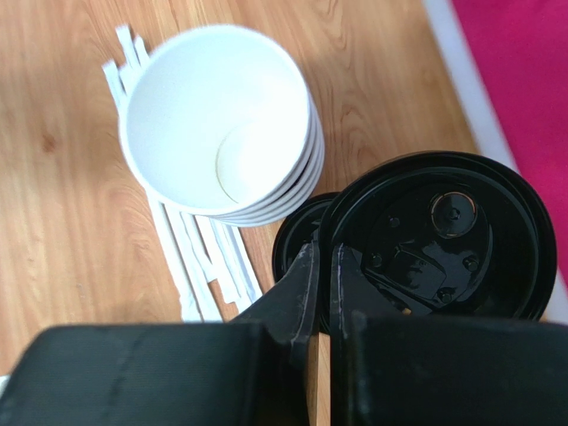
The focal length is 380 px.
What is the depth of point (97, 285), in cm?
31.3
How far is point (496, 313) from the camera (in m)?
0.144
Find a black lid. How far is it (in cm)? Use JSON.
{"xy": [440, 219], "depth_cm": 14.8}
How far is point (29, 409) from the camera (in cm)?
3.0
